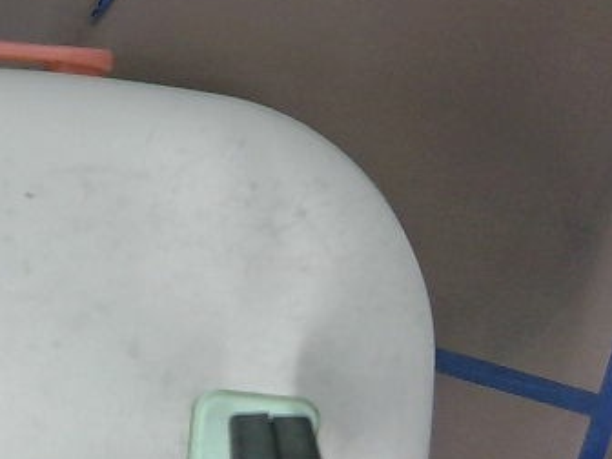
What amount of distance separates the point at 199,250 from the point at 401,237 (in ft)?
0.15

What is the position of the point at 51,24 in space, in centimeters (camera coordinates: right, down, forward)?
(-10.7, -8.7, 34.2)

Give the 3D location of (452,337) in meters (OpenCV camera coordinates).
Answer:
(0.061, 0.045, 0.366)

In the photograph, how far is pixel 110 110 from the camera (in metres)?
0.18

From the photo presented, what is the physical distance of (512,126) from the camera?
354mm

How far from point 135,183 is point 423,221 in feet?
0.68

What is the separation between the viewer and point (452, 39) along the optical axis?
0.35 metres

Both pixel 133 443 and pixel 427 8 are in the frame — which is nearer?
pixel 133 443

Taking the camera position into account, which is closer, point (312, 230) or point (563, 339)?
point (312, 230)

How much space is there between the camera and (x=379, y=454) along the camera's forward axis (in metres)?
0.18

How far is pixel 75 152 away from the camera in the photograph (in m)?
0.17

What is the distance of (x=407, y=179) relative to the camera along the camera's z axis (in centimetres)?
35.6

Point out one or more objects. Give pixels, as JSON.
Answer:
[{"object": "button", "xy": [221, 441]}]

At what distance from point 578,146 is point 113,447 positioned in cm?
24.8

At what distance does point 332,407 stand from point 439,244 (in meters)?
0.19

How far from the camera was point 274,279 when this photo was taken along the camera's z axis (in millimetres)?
173

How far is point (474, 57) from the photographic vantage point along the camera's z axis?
349 millimetres

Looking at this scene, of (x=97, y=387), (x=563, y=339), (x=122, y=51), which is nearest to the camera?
(x=97, y=387)
